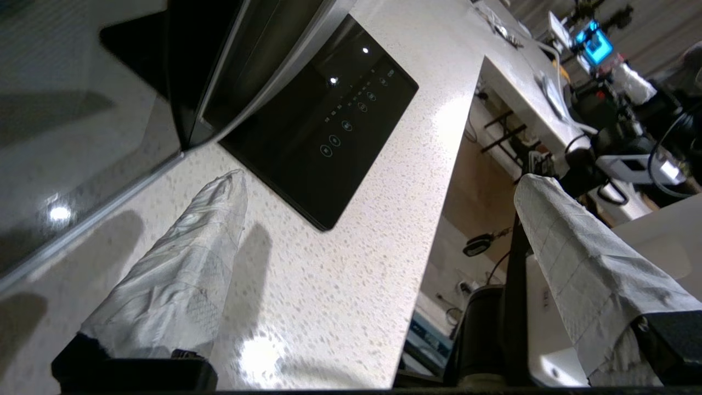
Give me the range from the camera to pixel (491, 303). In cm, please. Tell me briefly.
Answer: Along the camera's viewing axis, pixel (491, 303) is 60.1 centimeters out.
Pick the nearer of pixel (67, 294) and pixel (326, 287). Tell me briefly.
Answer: Of pixel (67, 294) and pixel (326, 287), the shallower in depth is pixel (67, 294).
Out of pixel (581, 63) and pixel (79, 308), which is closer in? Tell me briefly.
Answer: Weighing pixel (581, 63) against pixel (79, 308) for camera distance, the nearer is pixel (79, 308).
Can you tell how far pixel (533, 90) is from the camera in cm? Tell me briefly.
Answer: The camera sees pixel (533, 90) at a depth of 87.5 centimeters.
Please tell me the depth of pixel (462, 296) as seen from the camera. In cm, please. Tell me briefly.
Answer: The range from the camera to pixel (462, 296) is 155.5 centimeters.
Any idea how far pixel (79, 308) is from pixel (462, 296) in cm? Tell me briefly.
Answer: Taking depth into account, pixel (79, 308) and pixel (462, 296) are 155.1 centimeters apart.
